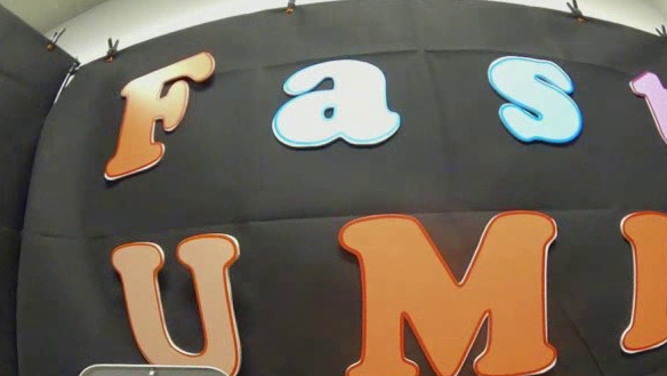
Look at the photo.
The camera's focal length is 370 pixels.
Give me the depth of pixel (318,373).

Close to 0.567 metres.

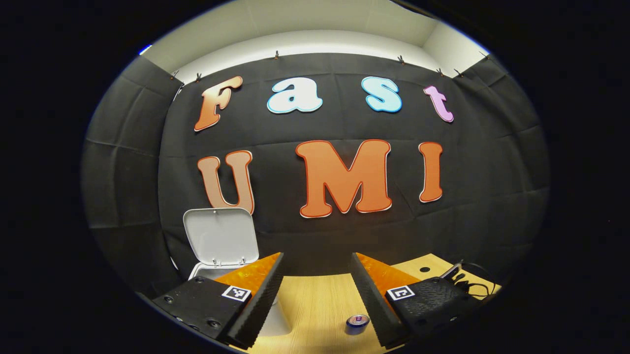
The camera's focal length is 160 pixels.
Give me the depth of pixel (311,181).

Close to 0.619 metres.

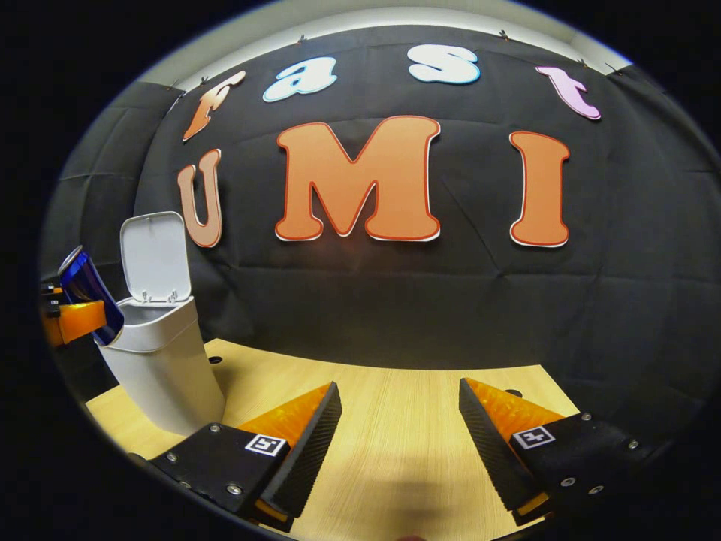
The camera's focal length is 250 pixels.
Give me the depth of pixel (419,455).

Close to 0.275 metres.

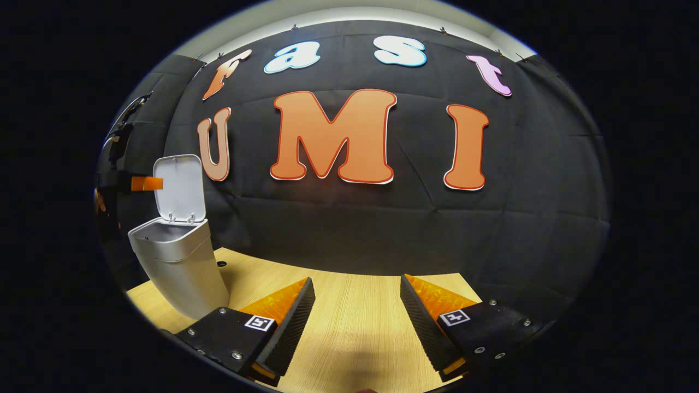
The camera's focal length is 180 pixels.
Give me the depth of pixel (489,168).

Close to 0.407 metres.

